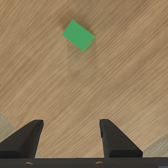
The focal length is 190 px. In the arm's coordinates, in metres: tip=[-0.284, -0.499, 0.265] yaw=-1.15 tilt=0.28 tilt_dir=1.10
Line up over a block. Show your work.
Block: at (78, 35)
Going straight down, the gripper lands at: (103, 77)
Offset right in the image: about -0.050 m
Offset up in the image: about 0.090 m
Image right, in the arm's axes = (cos(yaw), sin(yaw)) = (cos(-1.15), sin(-1.15)) = (0.408, -0.913)
Image up, in the arm's axes = (-sin(yaw), cos(yaw)) = (0.913, 0.408)
Move = offset right * image right + offset up * image up = -0.050 * (0.408, -0.913) + 0.090 * (0.913, 0.408) = (0.062, 0.082) m
Target = tip + move = (-0.284, -0.499) + (0.062, 0.082) = (-0.222, -0.417) m
Distance to move = sqrt(0.062^2 + 0.082^2) = 0.103 m
Lined up before moving (within 0.02 m)? 0.103 >= 0.02, so no
